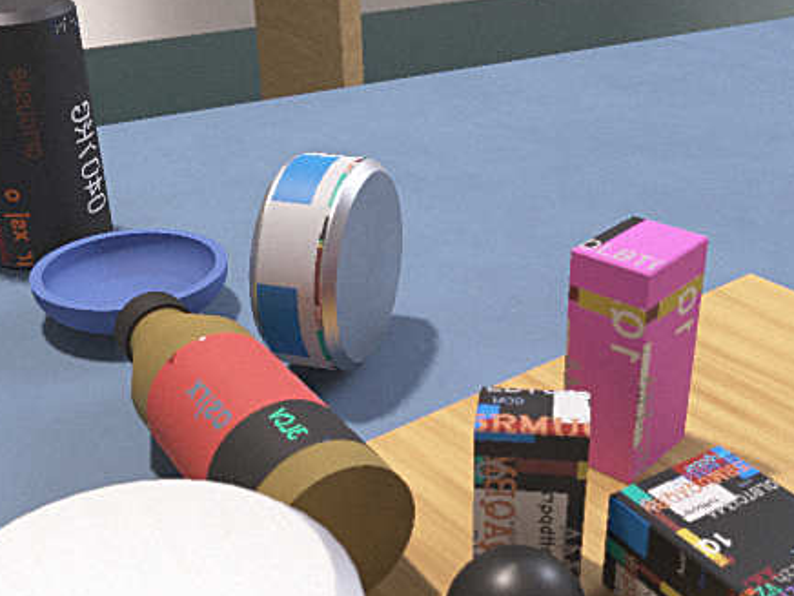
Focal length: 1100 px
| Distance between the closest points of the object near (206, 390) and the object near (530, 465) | 0.018 m |
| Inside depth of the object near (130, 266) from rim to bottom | 0.017 m |
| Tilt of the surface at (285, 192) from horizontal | 29° |
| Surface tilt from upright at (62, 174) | 0° |
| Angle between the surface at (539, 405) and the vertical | 90° |
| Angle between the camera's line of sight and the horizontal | 27° |
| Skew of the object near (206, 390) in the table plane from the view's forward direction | 30° |
